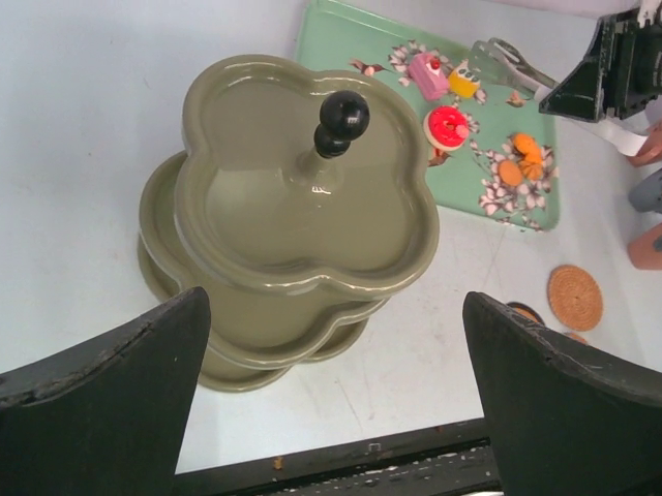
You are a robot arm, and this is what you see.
| the point at [431, 120] depth value | 0.654 m |
| camera depth of the point at [558, 440] | 0.087 m |
| the point at [575, 72] observed depth | 0.457 m |
| distance from camera to the point at [431, 38] | 0.739 m |
| farther from camera (the point at [234, 159] vs the point at [80, 235]) | the point at [80, 235] |
